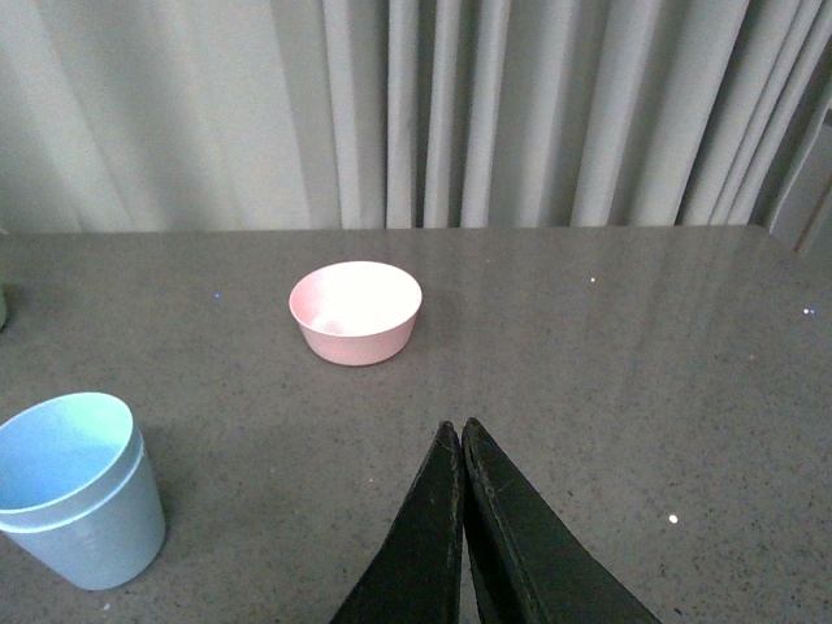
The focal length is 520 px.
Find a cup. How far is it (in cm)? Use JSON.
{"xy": [79, 497], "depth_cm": 25.4}
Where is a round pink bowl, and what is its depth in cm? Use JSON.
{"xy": [354, 308], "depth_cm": 53.1}
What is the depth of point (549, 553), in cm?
6.5
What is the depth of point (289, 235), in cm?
68.1
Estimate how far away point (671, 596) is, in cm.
30.0
